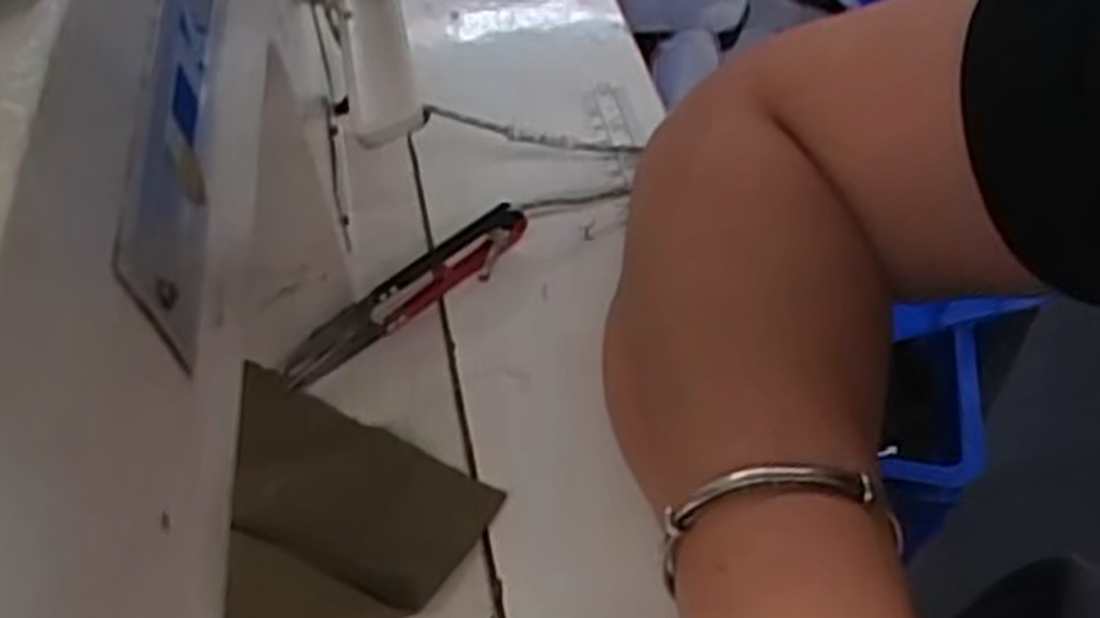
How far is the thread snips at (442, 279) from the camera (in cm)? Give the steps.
Edges: (283, 377), (525, 216)
Physical span ≈ 10.5 cm
Apparent span = √((525 − 283)² + (377 − 216)²) = 291 px
Focal length ≈ 1060 px
Depth = focal length × physical span / apparent span = 1060 × 10.5 / 291 = 38.2 cm
